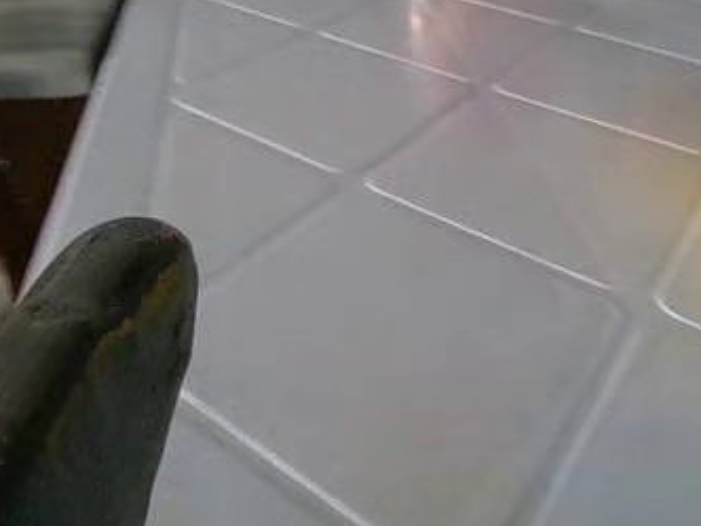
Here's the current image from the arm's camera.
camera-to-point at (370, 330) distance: 22.5 cm
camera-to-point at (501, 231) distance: 26.9 cm
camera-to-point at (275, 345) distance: 21.9 cm
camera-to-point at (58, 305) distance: 7.9 cm
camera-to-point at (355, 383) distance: 20.7 cm
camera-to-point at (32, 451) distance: 6.4 cm
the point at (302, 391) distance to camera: 20.4 cm
